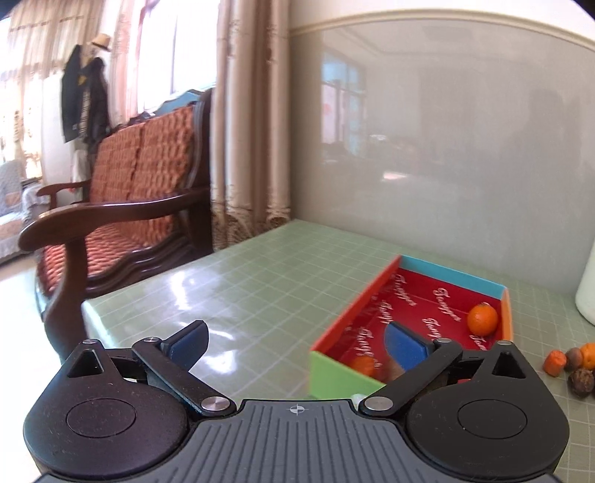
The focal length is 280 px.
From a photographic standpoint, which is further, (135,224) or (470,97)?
(135,224)

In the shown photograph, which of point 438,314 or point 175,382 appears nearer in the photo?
point 175,382

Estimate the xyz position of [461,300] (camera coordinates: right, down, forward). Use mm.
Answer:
(234, 61, 340)

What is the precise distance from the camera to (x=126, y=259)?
68.1cm

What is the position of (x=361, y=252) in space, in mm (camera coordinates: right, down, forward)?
(126, -9, 533)

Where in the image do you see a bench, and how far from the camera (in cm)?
(123, 208), 57.4 cm

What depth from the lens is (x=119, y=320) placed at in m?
0.31

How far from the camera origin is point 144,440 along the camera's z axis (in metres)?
0.04

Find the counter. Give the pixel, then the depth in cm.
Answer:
(242, 282), 41.4 cm

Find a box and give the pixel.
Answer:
(409, 320)

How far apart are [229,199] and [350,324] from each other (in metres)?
0.52

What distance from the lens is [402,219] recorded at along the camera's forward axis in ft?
1.95

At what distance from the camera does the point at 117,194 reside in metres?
1.17

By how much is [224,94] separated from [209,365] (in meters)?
0.63

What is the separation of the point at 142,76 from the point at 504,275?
2.09m

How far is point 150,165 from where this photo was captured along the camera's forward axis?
927 millimetres

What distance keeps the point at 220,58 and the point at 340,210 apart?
1.687 ft

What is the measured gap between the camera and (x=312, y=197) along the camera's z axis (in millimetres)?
726

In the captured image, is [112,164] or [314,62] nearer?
[314,62]

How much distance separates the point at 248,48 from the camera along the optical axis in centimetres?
54.3
